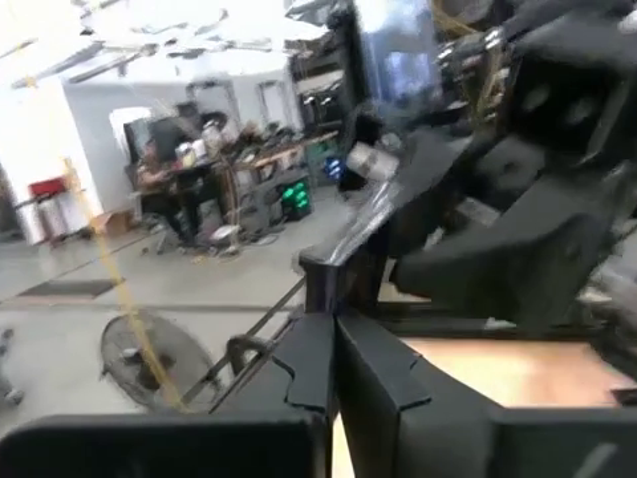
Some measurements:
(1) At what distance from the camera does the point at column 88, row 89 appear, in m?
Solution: 5.414 metres
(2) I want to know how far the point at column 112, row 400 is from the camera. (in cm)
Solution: 231.8 centimetres
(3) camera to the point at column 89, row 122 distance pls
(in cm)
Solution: 548.5 centimetres
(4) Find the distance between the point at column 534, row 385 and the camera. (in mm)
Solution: 471 millimetres
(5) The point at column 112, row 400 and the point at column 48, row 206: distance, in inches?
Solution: 172.2 inches
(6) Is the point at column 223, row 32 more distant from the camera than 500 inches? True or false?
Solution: false
